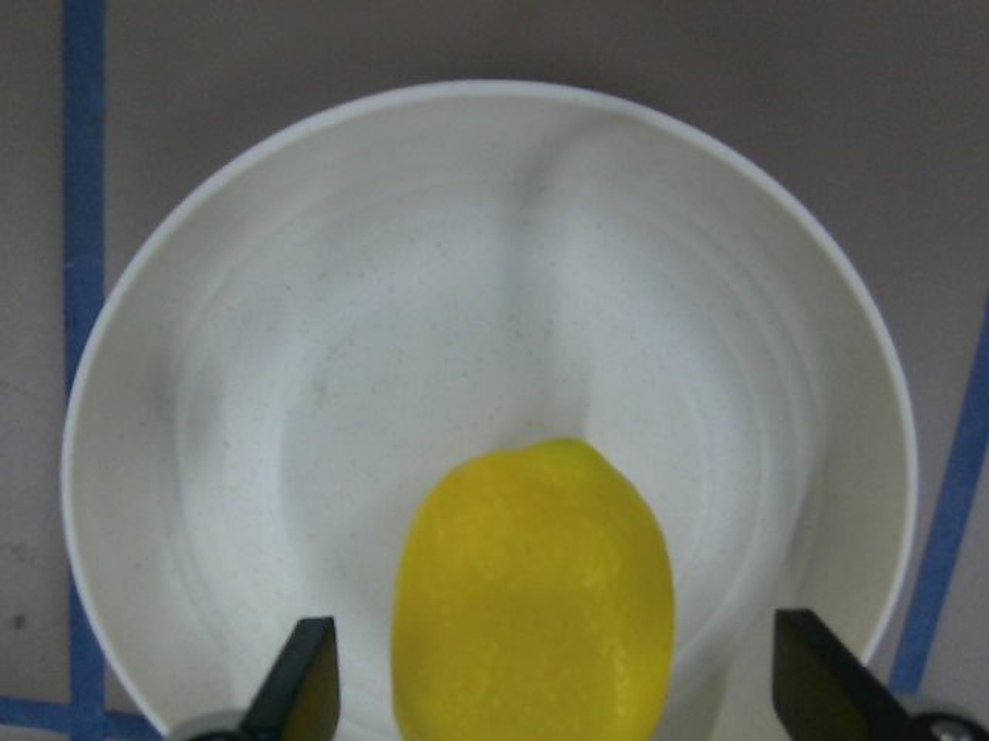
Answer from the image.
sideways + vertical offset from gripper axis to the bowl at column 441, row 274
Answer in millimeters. Left: 26mm, up: 79mm.
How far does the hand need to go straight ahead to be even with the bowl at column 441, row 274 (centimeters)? 2.7cm.
